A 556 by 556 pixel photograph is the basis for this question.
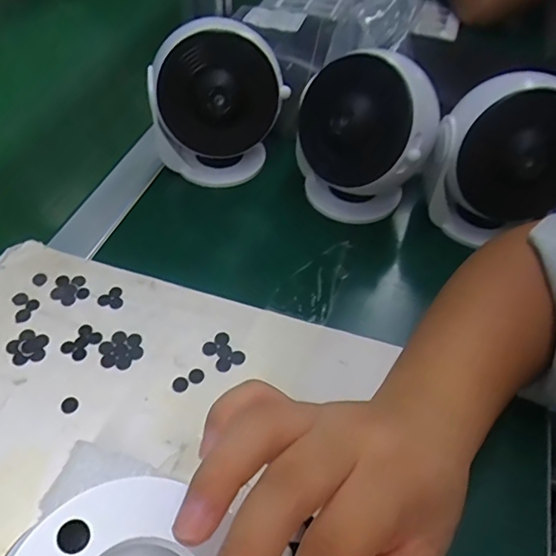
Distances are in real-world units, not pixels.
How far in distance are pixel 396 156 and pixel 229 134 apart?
0.140 meters

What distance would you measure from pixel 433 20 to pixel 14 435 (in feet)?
2.175

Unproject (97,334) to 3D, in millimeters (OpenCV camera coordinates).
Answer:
(-127, 40, 357)

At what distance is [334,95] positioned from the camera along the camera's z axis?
0.386 m

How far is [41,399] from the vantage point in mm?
325

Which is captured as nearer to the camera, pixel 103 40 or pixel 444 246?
pixel 444 246

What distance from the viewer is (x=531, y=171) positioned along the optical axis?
0.372m

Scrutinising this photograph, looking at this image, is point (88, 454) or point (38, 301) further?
point (38, 301)

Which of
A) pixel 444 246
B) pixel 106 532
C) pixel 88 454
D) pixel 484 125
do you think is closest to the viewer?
pixel 106 532

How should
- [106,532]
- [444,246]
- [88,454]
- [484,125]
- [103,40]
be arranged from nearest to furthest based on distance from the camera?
[106,532]
[88,454]
[484,125]
[444,246]
[103,40]

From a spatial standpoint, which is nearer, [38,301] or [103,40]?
[38,301]

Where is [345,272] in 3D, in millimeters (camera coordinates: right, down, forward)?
(54, -5, 405)

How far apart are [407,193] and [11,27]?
143.1cm

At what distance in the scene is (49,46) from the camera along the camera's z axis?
4.759 ft

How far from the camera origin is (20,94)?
159.2 cm

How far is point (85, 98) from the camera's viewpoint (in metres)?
1.570

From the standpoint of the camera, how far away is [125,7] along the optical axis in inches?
49.99

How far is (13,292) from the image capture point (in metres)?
0.375

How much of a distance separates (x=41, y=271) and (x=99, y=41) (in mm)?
1234

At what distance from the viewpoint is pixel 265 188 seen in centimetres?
45.7

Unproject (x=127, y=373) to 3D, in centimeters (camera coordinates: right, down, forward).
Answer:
(-10.0, 6.4, 33.9)

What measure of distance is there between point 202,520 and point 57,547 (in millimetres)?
49
